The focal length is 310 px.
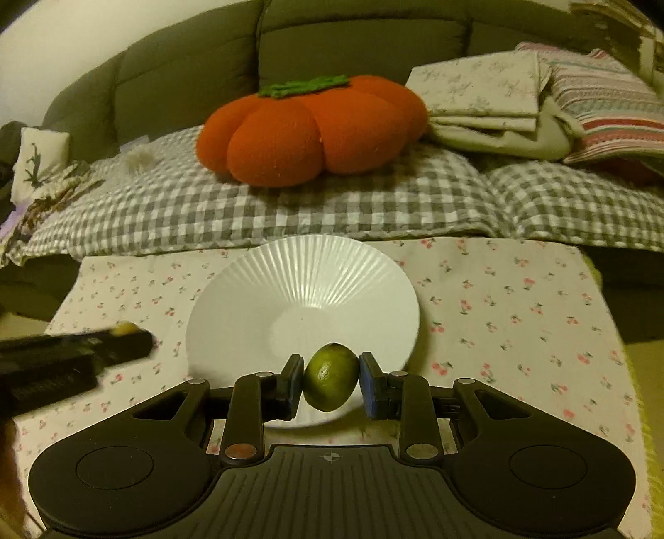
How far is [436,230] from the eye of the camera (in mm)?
358

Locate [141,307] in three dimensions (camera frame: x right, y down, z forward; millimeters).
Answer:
(-260, 28, 362)

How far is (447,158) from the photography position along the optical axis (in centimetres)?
45.7

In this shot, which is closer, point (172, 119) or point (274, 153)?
point (274, 153)

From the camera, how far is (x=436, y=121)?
48.0 cm

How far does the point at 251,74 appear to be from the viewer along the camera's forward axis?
0.74m

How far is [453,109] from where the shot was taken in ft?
1.49

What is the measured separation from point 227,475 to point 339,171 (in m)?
0.38

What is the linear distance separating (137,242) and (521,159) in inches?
26.31

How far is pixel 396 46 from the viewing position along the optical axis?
0.61 m

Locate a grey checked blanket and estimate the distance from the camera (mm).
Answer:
[291, 216], 398 mm

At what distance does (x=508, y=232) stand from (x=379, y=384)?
0.35 metres

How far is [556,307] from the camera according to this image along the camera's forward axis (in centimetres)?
27.5

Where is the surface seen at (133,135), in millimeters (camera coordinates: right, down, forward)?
(-716, -542, 840)

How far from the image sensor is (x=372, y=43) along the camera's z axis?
2.052ft

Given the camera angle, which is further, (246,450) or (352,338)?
(352,338)

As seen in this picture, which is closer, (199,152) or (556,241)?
(556,241)

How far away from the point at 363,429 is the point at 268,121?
0.37 meters

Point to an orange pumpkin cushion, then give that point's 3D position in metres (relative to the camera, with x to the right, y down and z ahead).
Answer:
(307, 133), at (-0.031, -0.188, 0.345)
